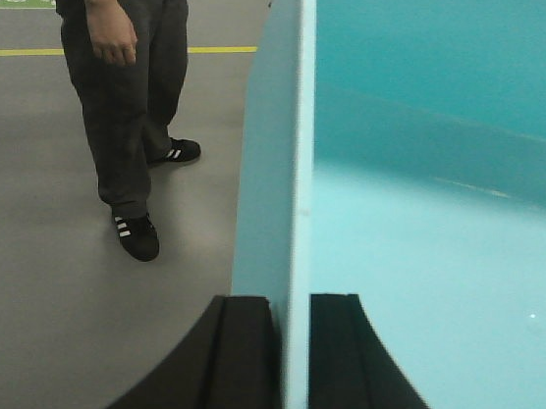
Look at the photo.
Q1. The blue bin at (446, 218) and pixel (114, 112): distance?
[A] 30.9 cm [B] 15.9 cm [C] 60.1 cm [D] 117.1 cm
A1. D

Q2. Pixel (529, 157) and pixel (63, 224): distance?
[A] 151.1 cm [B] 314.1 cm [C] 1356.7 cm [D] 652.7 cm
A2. A

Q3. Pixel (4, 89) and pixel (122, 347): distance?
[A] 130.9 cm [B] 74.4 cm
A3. A

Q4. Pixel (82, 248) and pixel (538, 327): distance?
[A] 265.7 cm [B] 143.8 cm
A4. B

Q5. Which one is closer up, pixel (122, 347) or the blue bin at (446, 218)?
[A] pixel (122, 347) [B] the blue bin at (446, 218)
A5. B

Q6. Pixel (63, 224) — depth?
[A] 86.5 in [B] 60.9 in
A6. B

